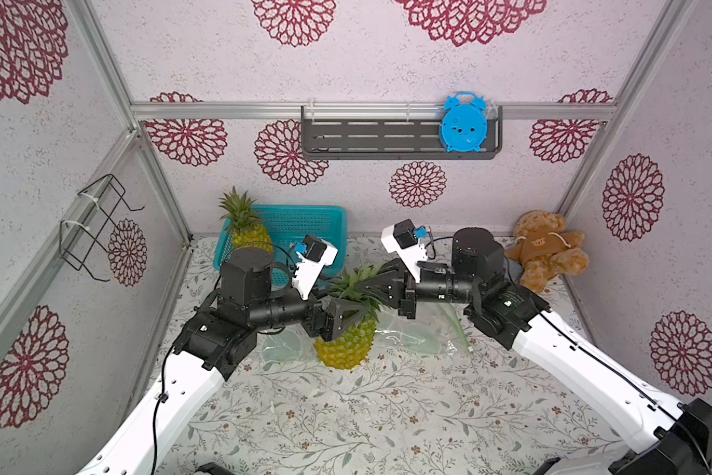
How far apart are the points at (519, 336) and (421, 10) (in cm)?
69.2
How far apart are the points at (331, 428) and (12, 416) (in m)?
0.573
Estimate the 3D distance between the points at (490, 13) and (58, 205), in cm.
95.1
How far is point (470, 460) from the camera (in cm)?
81.8
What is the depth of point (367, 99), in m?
0.946
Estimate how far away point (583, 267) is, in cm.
97.0
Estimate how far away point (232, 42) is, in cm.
84.4
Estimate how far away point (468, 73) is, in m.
0.900
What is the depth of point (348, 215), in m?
1.217
